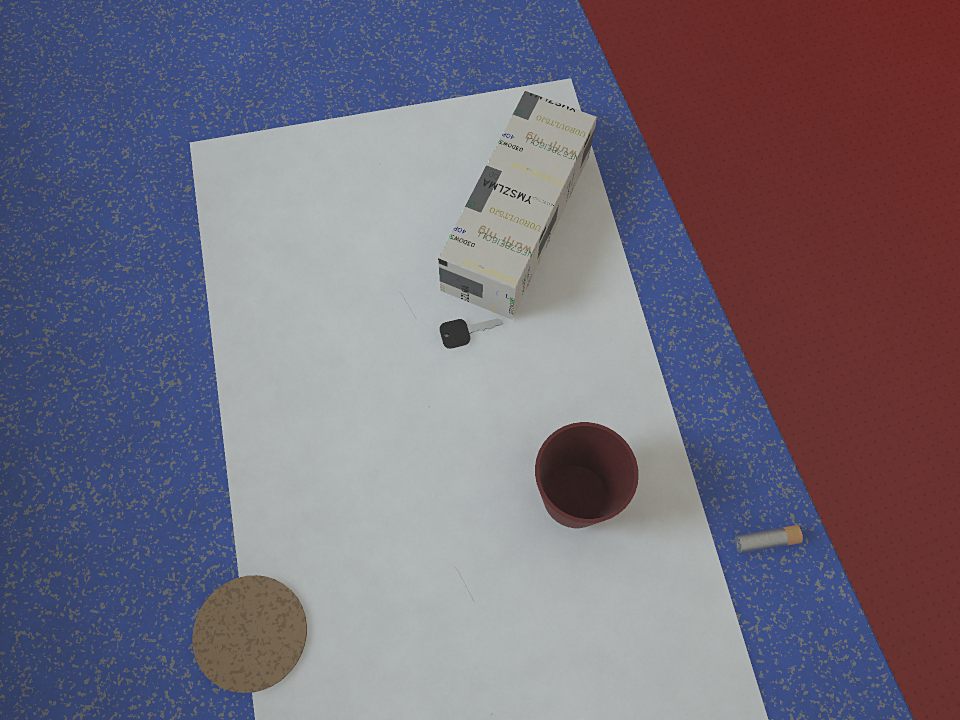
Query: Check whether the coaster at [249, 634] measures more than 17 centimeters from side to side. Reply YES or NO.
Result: NO.
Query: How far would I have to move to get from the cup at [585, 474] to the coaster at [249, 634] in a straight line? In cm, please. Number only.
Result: 28.7
